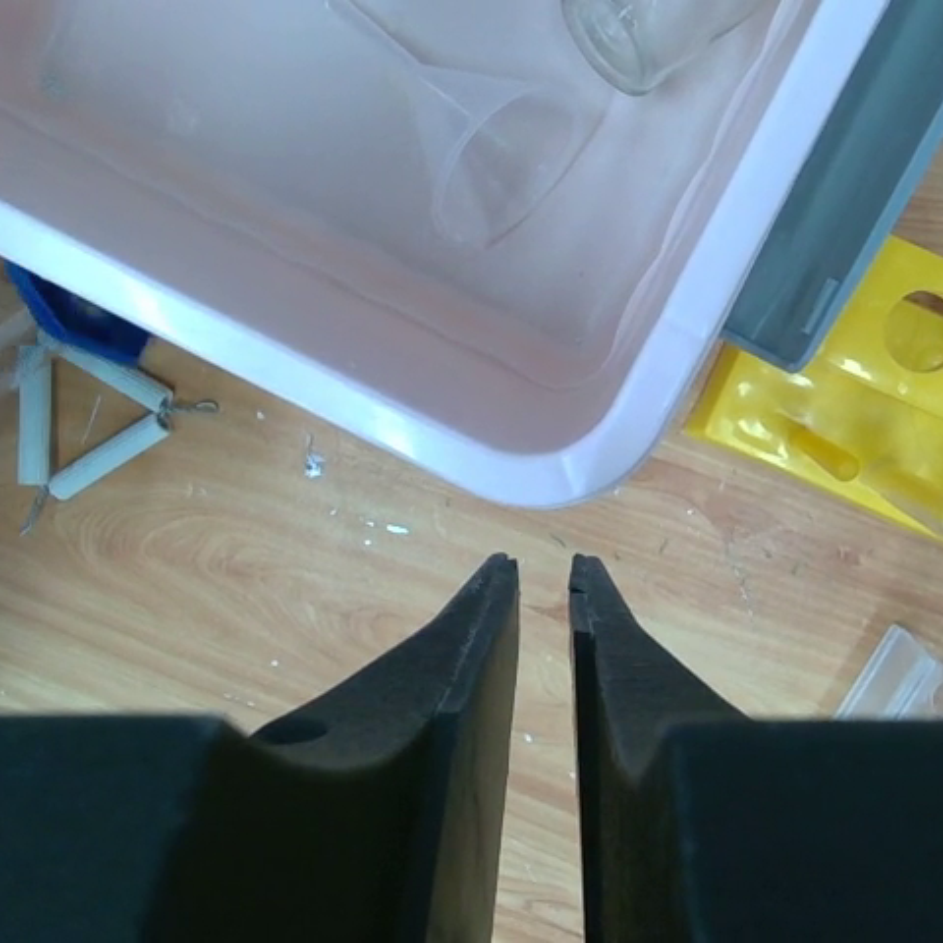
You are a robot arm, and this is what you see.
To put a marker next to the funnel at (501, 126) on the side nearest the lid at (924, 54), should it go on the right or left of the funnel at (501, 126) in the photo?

right

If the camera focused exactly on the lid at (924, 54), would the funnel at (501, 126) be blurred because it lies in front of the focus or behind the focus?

behind the focus

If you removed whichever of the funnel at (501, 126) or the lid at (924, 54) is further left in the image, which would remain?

the lid

